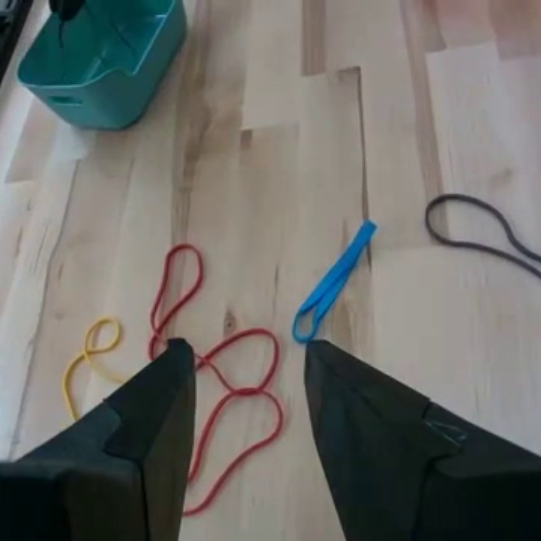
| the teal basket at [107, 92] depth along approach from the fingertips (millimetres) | 298 |
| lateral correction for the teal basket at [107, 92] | left |
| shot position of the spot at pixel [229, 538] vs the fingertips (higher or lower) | lower |
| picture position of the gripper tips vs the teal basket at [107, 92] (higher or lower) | lower |
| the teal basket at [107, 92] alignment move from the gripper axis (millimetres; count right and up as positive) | -87, 60 |
